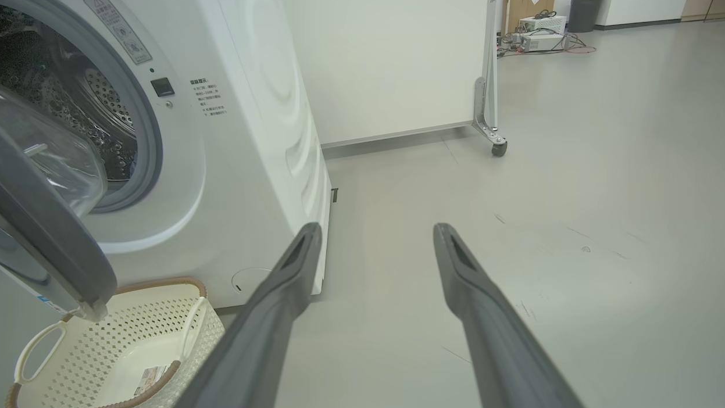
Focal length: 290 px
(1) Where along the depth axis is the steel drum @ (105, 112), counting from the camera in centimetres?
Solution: 72.0
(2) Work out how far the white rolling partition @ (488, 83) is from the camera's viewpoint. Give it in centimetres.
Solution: 103.3
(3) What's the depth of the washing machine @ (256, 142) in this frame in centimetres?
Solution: 40.4
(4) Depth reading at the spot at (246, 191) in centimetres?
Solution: 44.4
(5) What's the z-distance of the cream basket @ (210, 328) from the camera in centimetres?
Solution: 48.6
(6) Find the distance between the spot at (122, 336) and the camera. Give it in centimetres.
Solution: 56.1
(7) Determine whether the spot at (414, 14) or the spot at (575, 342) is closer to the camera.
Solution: spot at (575, 342)
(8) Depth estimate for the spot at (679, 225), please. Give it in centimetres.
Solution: 64.2
